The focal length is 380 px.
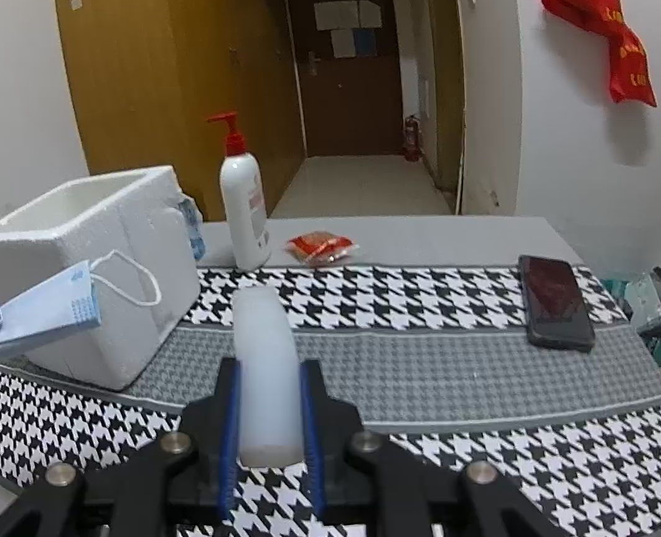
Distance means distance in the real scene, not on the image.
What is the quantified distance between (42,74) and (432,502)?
1.827 m

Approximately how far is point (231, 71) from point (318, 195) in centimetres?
128.4

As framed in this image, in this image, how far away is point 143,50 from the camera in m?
1.225

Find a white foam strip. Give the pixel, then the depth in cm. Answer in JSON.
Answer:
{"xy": [266, 365], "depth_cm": 11.9}

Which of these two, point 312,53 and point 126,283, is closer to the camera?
point 126,283

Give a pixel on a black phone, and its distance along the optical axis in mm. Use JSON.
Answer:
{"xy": [555, 300], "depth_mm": 371}

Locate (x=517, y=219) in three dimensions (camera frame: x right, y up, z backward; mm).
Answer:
(317, 81, -583)

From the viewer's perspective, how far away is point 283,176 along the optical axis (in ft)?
9.981

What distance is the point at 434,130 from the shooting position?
9.175 ft

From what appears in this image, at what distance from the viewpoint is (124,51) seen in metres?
1.223

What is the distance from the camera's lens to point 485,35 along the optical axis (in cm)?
134.4

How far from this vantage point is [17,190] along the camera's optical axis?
1082 millimetres

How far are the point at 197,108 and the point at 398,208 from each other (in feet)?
5.182

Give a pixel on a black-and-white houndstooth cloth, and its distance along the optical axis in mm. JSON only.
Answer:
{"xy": [455, 365], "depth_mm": 324}

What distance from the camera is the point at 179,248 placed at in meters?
0.387

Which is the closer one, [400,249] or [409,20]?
[400,249]

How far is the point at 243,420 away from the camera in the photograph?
0.104 metres

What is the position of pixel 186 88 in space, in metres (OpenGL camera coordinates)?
(-0.563, 0.741, -1.351)

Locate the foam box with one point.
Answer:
[108, 269]

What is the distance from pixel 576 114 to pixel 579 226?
17.57 inches

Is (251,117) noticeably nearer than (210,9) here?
No

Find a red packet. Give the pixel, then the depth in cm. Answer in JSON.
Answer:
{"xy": [322, 247], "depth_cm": 47.8}
